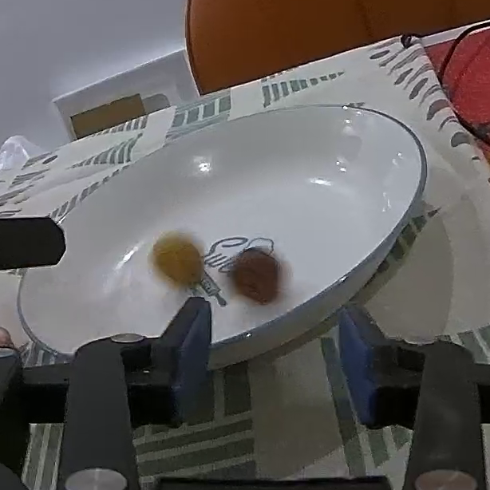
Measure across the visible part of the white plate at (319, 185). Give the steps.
Real size ≈ 19.2 cm
Edges: (29, 333), (423, 153)
Apparent size = √((423 - 29)² + (333 - 153)²) = 433 px
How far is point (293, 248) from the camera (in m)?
0.292
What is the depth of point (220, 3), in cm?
74.4
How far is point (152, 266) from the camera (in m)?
0.312
